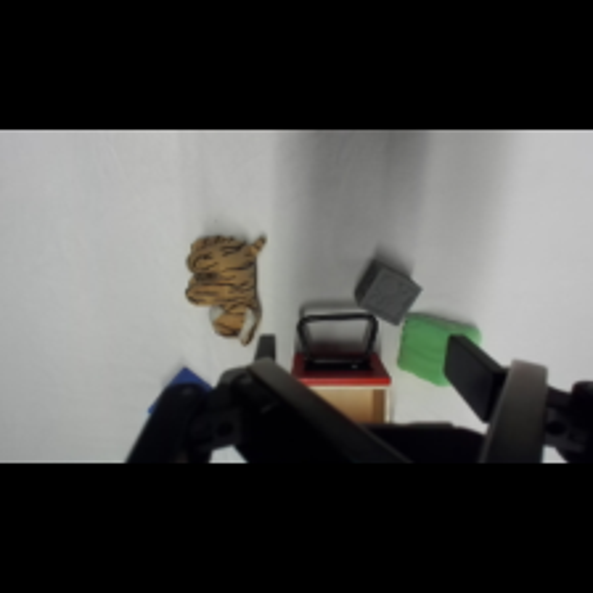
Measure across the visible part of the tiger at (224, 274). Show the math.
Real span ≈ 12.4 cm
Edge pixels: (220, 335), (227, 238)
Span in the image = √((227 - 220)² + (335 - 238)²) = 97 px
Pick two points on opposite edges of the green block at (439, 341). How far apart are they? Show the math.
Real span ≈ 8.5 cm
Edge pixels: (429, 379), (446, 318)
Span in the image = √((446 - 429)² + (379 - 318)²) = 63 px
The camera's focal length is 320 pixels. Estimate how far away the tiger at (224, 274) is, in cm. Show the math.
Depth = focal length · real span / span in the image = 320 · 12.4 / 97 = 40.9 cm
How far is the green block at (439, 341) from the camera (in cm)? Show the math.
Depth = focal length · real span / span in the image = 320 · 8.5 / 63 = 43.2 cm
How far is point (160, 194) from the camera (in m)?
0.410
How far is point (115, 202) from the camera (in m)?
0.414
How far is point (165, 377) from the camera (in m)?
0.483
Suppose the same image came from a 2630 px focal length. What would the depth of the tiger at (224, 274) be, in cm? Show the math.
Depth = focal length · real span / span in the image = 2630 · 12.4 / 97 = 336.2 cm
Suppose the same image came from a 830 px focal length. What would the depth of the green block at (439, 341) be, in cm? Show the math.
Depth = focal length · real span / span in the image = 830 · 8.5 / 63 = 112.0 cm
